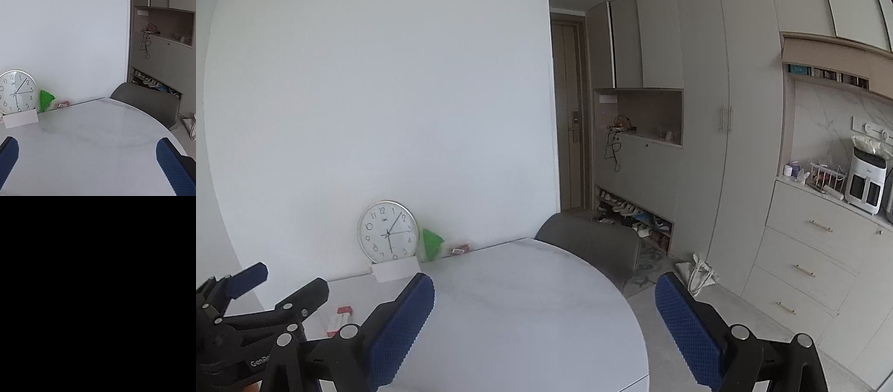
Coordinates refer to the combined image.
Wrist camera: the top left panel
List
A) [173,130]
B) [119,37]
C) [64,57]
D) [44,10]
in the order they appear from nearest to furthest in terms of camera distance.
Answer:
[44,10] → [64,57] → [119,37] → [173,130]

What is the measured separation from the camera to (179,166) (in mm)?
84

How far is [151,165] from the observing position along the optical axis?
2.163ft

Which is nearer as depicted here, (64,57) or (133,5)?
(64,57)

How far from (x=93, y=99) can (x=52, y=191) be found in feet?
2.320

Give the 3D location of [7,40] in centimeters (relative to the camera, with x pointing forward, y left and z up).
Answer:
(73.0, 44.6, 28.8)

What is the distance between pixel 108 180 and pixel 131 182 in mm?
89

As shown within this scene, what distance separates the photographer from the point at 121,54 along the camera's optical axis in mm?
1103

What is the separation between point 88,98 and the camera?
113.1cm

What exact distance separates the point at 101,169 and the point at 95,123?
1.013 feet

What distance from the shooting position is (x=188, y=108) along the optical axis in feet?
6.773

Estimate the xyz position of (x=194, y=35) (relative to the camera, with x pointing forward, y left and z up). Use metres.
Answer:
(1.704, -1.168, 0.732)

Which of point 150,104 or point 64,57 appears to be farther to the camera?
point 150,104

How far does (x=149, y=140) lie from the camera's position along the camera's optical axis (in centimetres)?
79.7

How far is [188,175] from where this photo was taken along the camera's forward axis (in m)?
0.075

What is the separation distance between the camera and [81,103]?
1087 mm

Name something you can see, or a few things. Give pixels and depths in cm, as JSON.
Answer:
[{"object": "white card", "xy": [21, 119], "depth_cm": 84.9}, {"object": "green wrapper", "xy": [46, 100], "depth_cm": 93.4}, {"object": "white marble table", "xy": [90, 163], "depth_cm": 67.6}, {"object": "round wall clock", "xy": [15, 92], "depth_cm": 83.1}, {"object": "grey chair", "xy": [145, 102], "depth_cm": 106.6}, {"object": "small red wrapper", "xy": [62, 105], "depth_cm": 103.2}]

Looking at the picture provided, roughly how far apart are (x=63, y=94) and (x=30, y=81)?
0.241 meters
